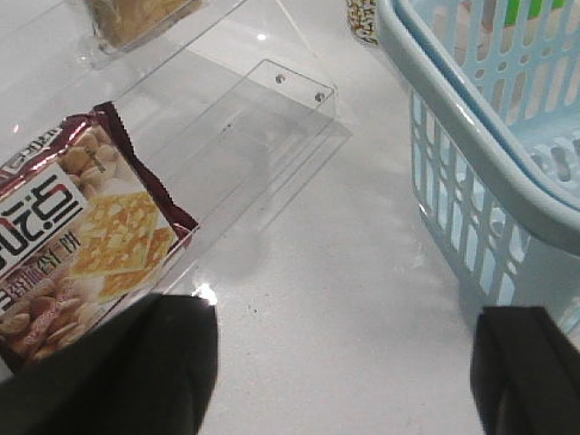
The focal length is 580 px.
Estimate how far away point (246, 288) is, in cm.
42.7
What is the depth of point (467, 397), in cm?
37.6
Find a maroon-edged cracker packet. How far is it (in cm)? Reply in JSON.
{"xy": [76, 226], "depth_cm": 35.6}
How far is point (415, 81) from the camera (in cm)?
29.9
